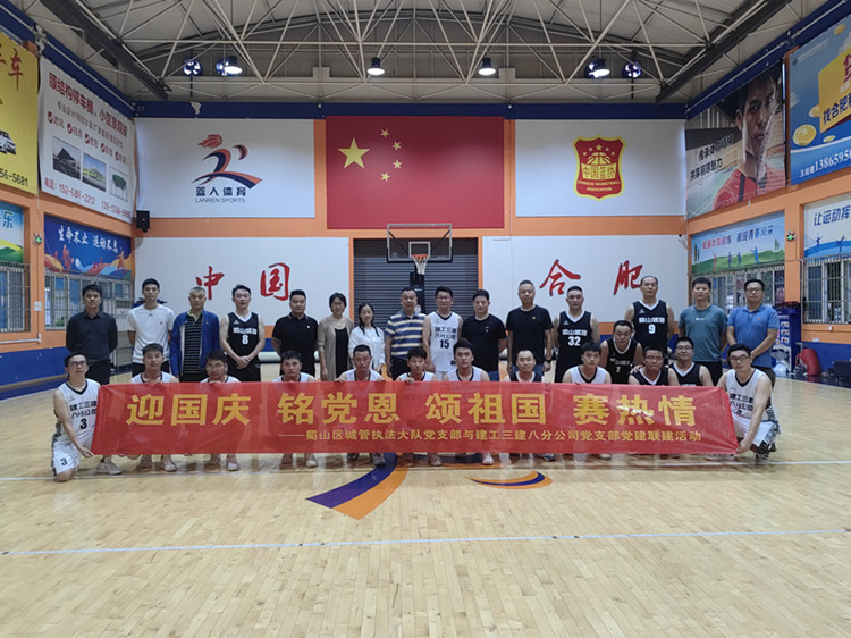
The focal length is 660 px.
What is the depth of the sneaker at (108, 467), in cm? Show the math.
Edges: (95, 469), (121, 469)
True span across the line of sight ≈ 24.3 cm
Span in pixels = 121 - 95 = 26 px
Distance = focal length · true span / span in pixels = 660 · 24.3 / 26 = 616.8 cm
